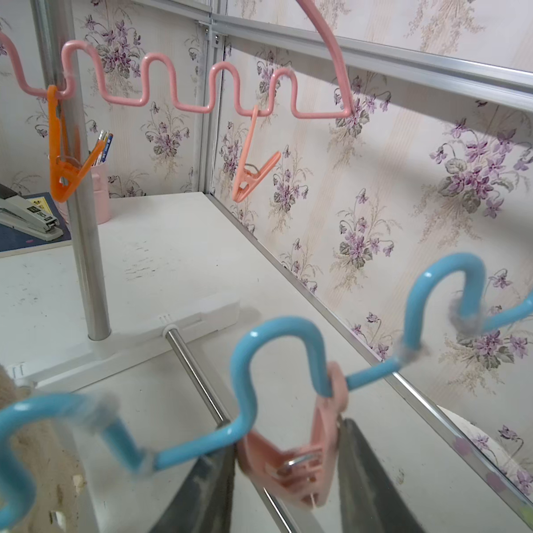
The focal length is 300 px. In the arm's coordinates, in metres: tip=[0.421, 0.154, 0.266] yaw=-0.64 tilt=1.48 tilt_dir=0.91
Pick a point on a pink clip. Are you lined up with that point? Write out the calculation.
Pink clip: pixel (296, 461)
Going straight down, the gripper lands at: (274, 458)
Error right in the image: about 0.009 m
Error up in the image: about 0.000 m
Image right, in the arm's axes = (cos(yaw), sin(yaw)) = (cos(-0.64), sin(-0.64)) = (0.802, -0.597)
Image up, in the arm's axes = (-sin(yaw), cos(yaw)) = (0.597, 0.802)
Move = error right * image right + error up * image up = 0.009 * (0.802, -0.597) + 0.000 * (0.597, 0.802) = (0.007, -0.005) m
Target = tip + move = (0.421, 0.154) + (0.007, -0.005) = (0.428, 0.149) m
Distance to move = sqrt(0.007^2 + (-0.005)^2) = 0.009 m
Lined up (within 0.02 m)? 0.009 < 0.02, so yes
